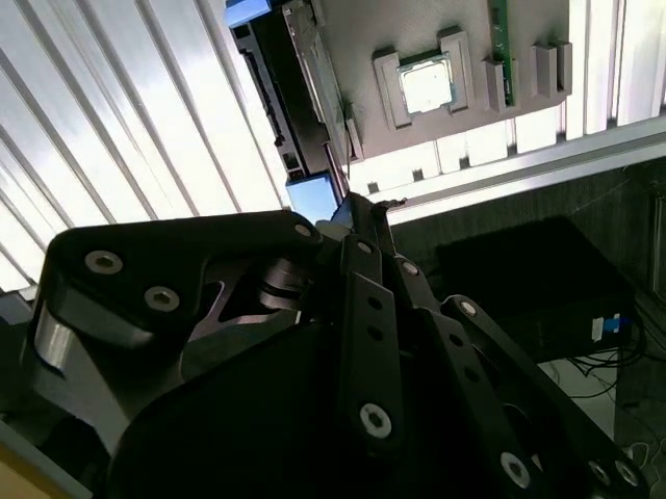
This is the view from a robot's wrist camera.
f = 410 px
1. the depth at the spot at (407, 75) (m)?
Approx. 0.289 m
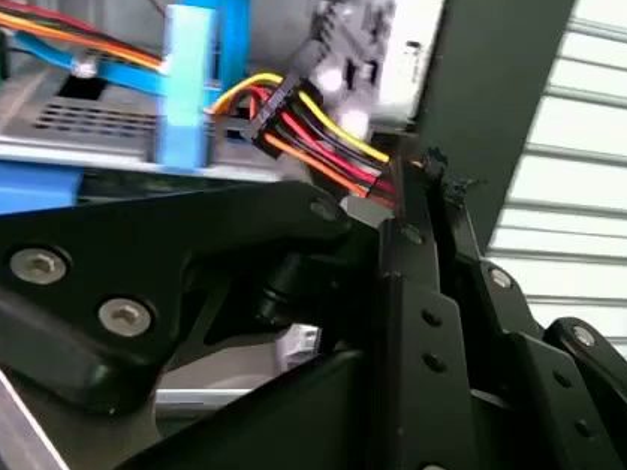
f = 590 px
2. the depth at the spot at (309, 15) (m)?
Approx. 0.317 m
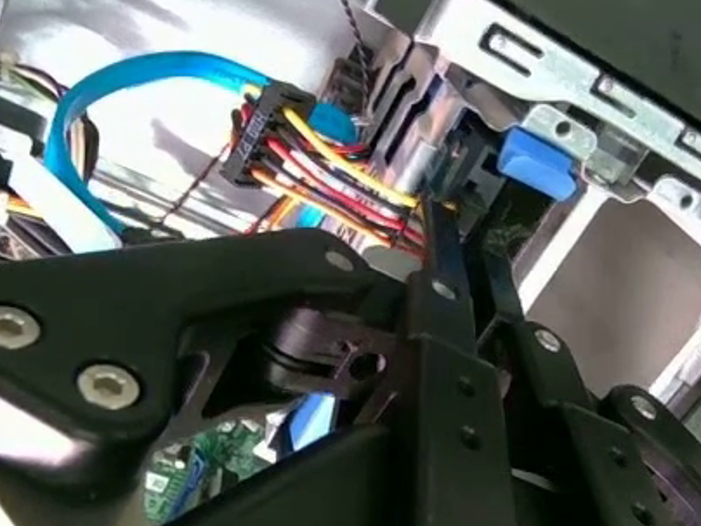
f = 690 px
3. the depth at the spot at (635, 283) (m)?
Approx. 0.223 m
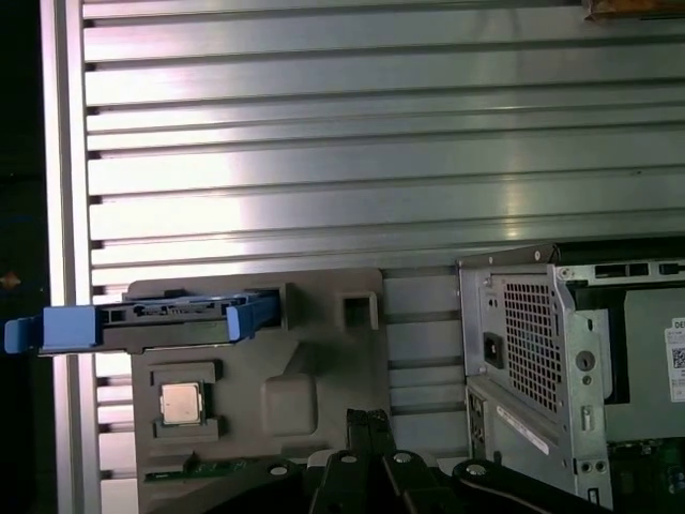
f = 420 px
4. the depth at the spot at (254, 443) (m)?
Approx. 0.356 m
